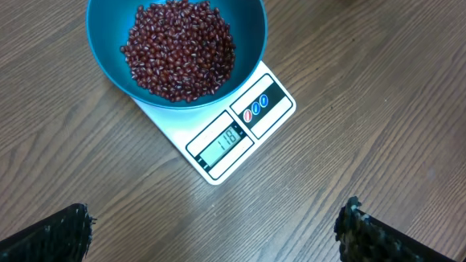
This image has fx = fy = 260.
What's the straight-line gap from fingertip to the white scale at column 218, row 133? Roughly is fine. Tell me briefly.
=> approx 0.22 m
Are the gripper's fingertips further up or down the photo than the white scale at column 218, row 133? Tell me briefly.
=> In the photo, the gripper's fingertips appear further down.
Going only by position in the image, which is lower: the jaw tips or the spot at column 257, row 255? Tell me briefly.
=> In the image, the spot at column 257, row 255 appears lower than the jaw tips.
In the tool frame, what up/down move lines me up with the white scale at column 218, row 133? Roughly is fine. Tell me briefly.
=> Move 0.07 m down.
